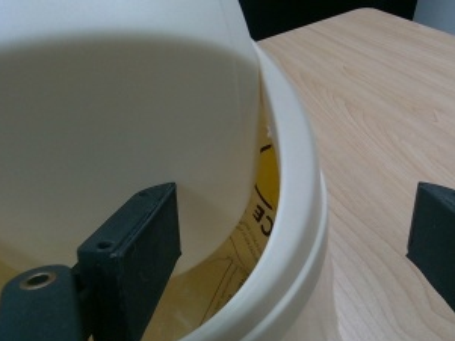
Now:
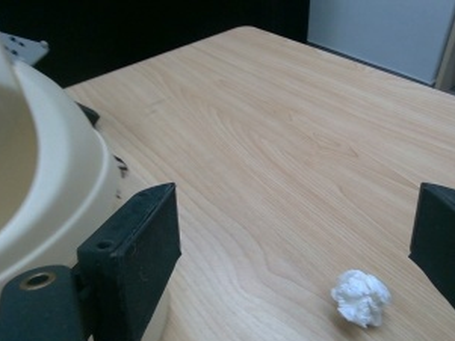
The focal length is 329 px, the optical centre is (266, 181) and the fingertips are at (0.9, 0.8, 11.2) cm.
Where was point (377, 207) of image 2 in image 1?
out of view
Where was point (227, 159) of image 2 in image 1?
[363, 160]
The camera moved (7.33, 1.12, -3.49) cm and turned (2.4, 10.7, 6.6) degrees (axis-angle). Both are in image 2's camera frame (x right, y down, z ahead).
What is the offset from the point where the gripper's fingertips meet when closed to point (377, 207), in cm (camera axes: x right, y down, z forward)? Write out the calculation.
Match in image 1: out of view, so can't triangulate
Depth ≈ 29.5 cm
Right of the camera = (x − centre x) × depth / focal length = (377 − 266) × 29.5 / 329 = 10.0 cm
Down from the camera = (y − centre y) × depth / focal length = (207 − 181) × 29.5 / 329 = 2.3 cm
Offset = (right, down, depth) − fingertips = (10.0, 2.3, 29.5) − (0.9, 0.8, 11.2) = (9.1, 1.5, 18.3) cm
Would the fingertips close on that exact spot? no
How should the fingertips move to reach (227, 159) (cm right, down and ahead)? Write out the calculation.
Match in image 1: (363, 160)
Lens distortion: small
With the camera's turn undone = (363, 160) rotated by (-2.4, -10.7, -6.6) degrees = (297, 167)
Disparity in x = 297 − 227 = 70 px
Pixels from centre = 297 − 266 = 31 px
Depth = (focal length × move right − pixels from centre × move ahead) / disparity = (329 × 7.33 − 31 × (-3.49)) / 70 = (2411.57 − (-108.19)) / 70 = 2519.76 / 70 = 36.0 cm
Right of the camera = (x − centre x) × depth / focal length = (227 − 266) × 36.0 / 329 = -4.3 cm
Down from the camera = (y − centre y) × depth / focal length = (159 − 181) × 36.0 / 329 = -2.4 cm
Offset = (right, down, depth) − fingertips = (-4.3, -2.4, 36.0) − (0.9, 0.8, 11.2) = (-5.2, -3.2, 24.8) cm
Would the fingertips close on that exact spot? no
